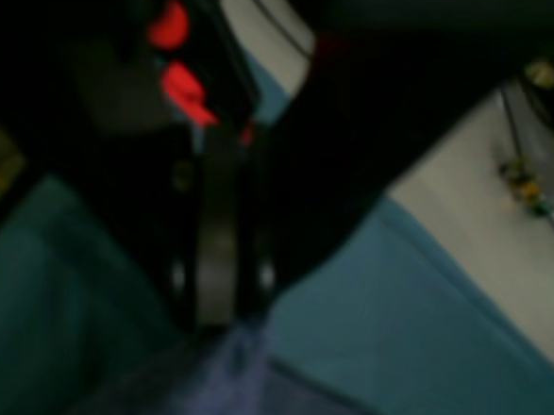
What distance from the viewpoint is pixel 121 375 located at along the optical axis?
0.520ft

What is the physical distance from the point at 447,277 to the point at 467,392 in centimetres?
9.4

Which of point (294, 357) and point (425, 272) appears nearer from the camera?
point (294, 357)

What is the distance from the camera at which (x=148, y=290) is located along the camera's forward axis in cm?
18.3

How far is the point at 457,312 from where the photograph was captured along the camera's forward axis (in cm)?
39.1

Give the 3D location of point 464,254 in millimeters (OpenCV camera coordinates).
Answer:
(173, 45, 468)

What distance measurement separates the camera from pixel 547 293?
597 millimetres

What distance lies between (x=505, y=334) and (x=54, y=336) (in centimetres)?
40.2

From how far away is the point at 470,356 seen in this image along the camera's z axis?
1.220 ft

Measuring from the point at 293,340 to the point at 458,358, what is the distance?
18.0 centimetres

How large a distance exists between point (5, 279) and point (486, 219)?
1.711 ft

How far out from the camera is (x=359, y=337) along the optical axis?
0.28 m

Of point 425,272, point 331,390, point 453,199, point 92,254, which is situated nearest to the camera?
point 92,254

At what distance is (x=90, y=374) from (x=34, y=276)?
3.8cm

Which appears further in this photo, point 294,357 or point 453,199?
point 453,199

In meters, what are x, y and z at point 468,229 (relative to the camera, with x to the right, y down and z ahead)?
(0.189, 0.024, 0.505)

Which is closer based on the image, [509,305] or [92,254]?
[92,254]

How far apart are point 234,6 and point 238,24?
0.02m

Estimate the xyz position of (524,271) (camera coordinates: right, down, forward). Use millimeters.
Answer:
(272, 74, 575)

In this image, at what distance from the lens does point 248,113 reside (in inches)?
9.88

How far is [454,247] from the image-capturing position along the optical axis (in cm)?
45.5

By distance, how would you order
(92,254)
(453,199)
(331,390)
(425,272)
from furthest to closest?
(453,199) > (425,272) > (331,390) > (92,254)

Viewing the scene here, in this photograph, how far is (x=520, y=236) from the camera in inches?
24.77
